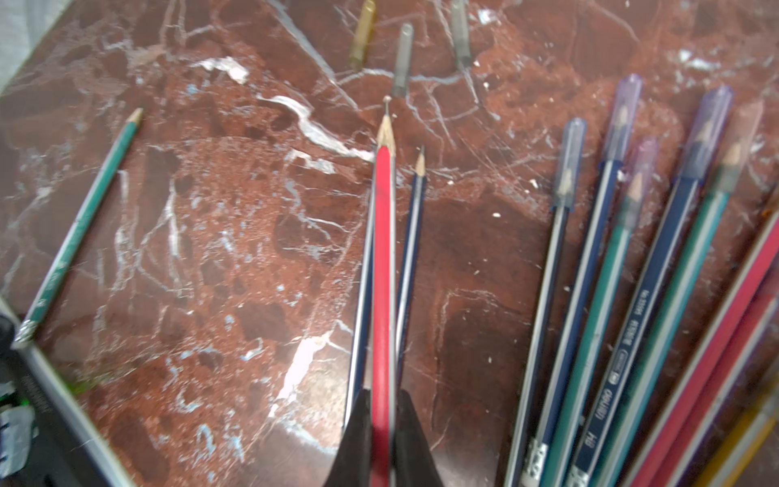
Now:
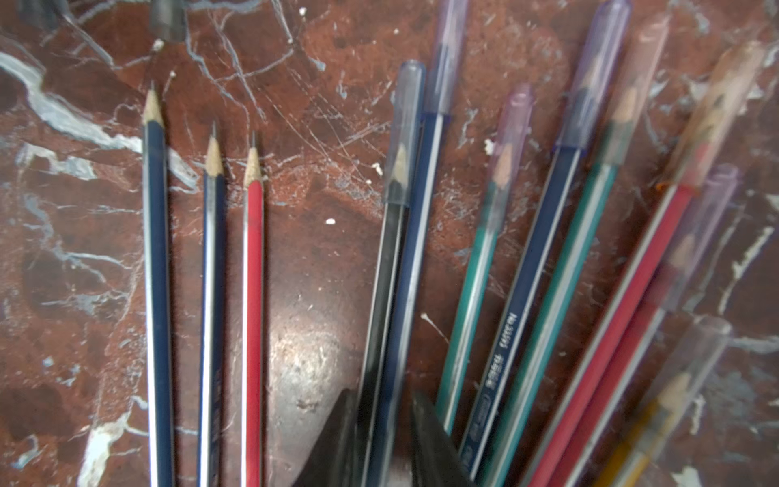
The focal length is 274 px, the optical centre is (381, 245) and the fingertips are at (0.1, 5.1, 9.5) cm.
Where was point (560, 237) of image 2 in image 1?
[681, 243]
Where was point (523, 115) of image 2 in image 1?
[650, 156]
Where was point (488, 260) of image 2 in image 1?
[624, 251]
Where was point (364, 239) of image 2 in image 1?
[521, 229]
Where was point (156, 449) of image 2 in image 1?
[354, 359]
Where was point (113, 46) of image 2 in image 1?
[358, 98]
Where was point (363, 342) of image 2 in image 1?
[517, 302]
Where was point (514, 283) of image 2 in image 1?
[643, 272]
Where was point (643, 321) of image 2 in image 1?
[758, 311]
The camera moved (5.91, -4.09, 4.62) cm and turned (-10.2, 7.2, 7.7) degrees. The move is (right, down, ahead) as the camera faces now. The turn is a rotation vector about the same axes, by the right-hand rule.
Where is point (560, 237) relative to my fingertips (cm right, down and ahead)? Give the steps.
Same point in image 1: (681, 243)
Lens distortion: small
With the camera's turn undone = (681, 243) rotated by (10.2, -7.2, -7.7) degrees = (615, 162)
Parallax in y = 162 − 237 = -75 px
Pixels from centre = 162 − 245 = -83 px
Depth = (focal length × move down − pixels from centre × move ahead) ÷ parallax = (274 × (-4.09) − (-83) × 4.62) ÷ (-75) = (-1120.66 − (-383.46)) ÷ (-75) = -737.2 ÷ (-75) = 9.8 cm
Right of the camera = (x − centre x) × depth ÷ focal length = (560 − 381) × 9.8 ÷ 274 = 6.4 cm
Down from the camera = (y − centre y) × depth ÷ focal length = (237 − 245) × 9.8 ÷ 274 = -0.3 cm
From the fingertips = (right, down, depth) − fingertips = (6.4, -0.3, 9.8) − (0.1, 5.1, 9.5) = (6.3, -5.4, 0.3) cm
If I closed now, would that point be between the fingertips? no
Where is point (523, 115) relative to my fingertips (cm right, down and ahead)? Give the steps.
Same point in image 1: (650, 156)
Lens distortion: small
With the camera's turn undone = (650, 156) rotated by (10.2, -7.2, -7.7) degrees = (592, 78)
Parallax in x = 592 − 523 = 69 px
Pixels from centre = 592 − 381 = 211 px
Depth = (focal length × move right − pixels from centre × move ahead) ÷ parallax = (274 × 5.91 − 211 × 4.62) ÷ 69 = (1619.34 − 974.82) ÷ 69 = 644.52 ÷ 69 = 9.3 cm
Right of the camera ≈ 4.9 cm
Down from the camera ≈ -4.1 cm
From the fingertips = (right, down, depth) − fingertips = (4.9, -4.1, 9.3) − (0.1, 5.1, 9.5) = (4.8, -9.2, -0.2) cm
If I closed now, would that point be between the fingertips? no
